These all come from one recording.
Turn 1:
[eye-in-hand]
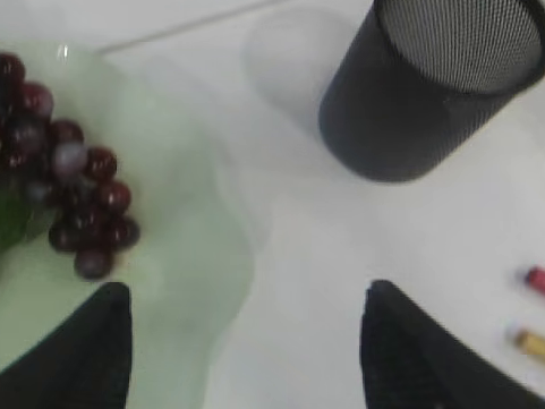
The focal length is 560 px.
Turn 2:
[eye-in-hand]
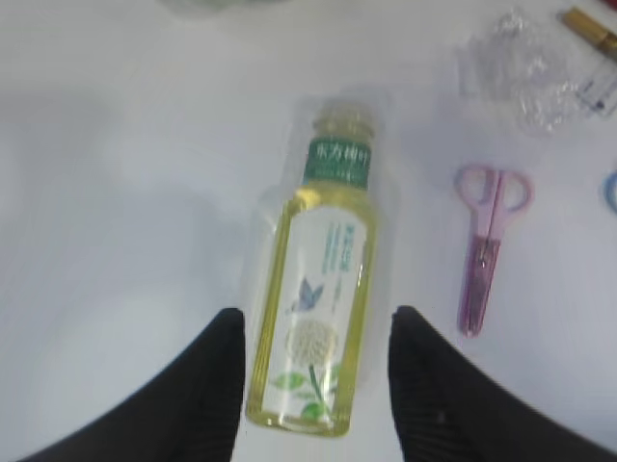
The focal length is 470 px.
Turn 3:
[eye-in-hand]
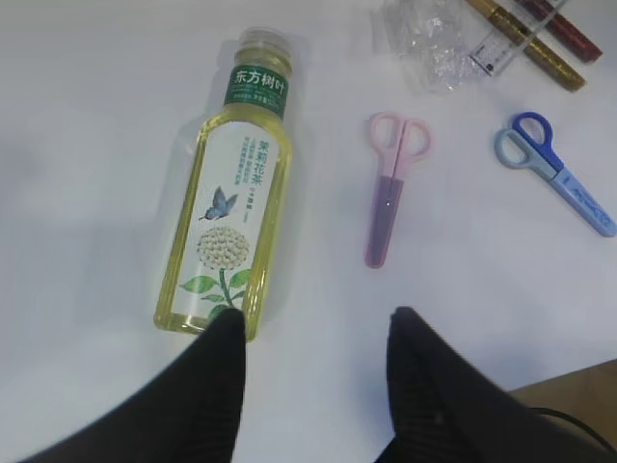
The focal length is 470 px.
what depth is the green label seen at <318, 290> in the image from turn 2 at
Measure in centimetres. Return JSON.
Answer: {"value_cm": 26.0}
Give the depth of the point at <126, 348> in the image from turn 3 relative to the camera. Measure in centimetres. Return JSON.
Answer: {"value_cm": 30.6}
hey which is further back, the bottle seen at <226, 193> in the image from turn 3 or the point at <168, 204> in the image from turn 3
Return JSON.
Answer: {"value": "point at <168, 204> in the image from turn 3"}
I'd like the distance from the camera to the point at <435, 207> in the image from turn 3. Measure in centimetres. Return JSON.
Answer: {"value_cm": 36.5}
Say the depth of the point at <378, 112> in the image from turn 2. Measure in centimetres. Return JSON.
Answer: {"value_cm": 34.2}
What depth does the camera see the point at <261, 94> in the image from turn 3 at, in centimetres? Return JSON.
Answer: {"value_cm": 30.4}
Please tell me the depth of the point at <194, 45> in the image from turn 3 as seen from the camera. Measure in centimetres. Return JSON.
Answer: {"value_cm": 35.7}
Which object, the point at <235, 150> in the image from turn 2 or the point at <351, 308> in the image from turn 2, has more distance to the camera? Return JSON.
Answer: {"value": "point at <235, 150> in the image from turn 2"}
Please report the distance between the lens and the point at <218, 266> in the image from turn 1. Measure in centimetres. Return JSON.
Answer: {"value_cm": 28.8}
